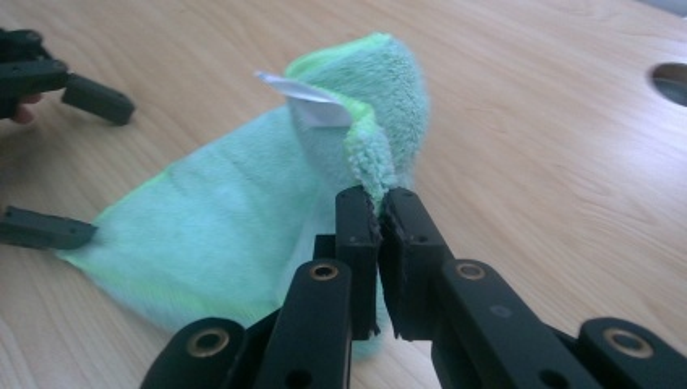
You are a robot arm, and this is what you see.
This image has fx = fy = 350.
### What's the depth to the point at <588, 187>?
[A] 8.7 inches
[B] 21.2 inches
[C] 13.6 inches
A

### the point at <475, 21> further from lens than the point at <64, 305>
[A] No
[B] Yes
B

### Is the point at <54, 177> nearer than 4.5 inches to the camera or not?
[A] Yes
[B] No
B

